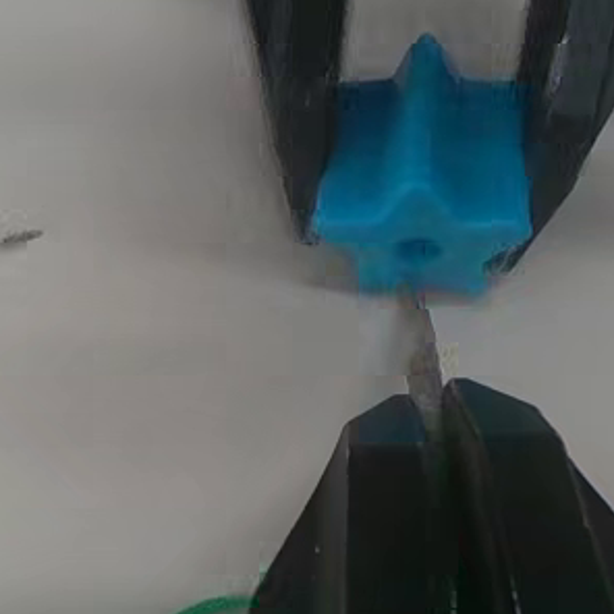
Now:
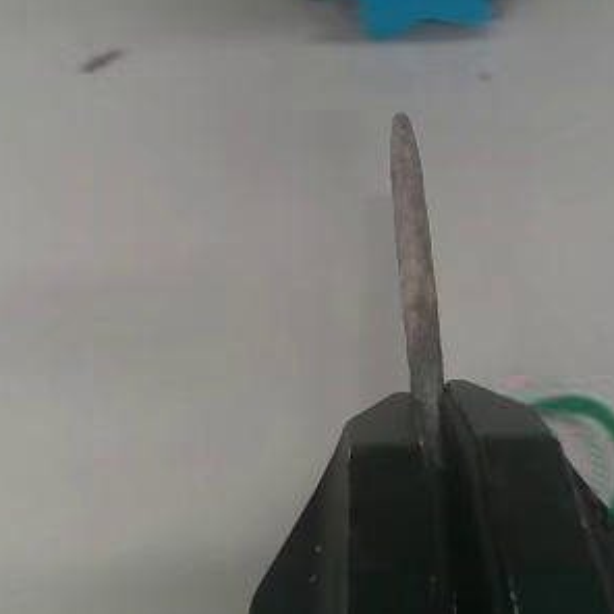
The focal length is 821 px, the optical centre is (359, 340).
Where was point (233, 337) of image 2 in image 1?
[107, 601]
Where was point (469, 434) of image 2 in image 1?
on the gripper
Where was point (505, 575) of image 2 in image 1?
on the gripper
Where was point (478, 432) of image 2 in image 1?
on the gripper
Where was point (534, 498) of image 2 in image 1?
on the gripper
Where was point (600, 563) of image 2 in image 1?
on the gripper
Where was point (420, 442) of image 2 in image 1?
on the gripper
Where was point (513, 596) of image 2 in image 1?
on the gripper
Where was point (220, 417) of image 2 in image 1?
out of view
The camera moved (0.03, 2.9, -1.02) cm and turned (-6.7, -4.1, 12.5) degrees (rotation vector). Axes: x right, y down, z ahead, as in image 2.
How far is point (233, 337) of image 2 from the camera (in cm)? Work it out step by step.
In image 1: (107, 601)
Lens distortion: small
Corrected for the turn = (107, 601) rotated by (6.7, 4.1, -12.5) degrees = (225, 535)
Parallax in y = 535 - 337 = 198 px
Pixels from centre = 535 - 340 = 195 px
Depth = (focal length · move down - pixels from centre · move ahead) / parallax = (821 · 2.9 - 195 · (-1.02)) / 198 = (2380.9 - (-198.9)) / 198 = 2579.8 / 198 = 13.0 cm
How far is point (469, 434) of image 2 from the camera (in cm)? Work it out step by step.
In image 1: it moves with the camera, so can't triangulate
Depth by eye ≈ 7.9 cm
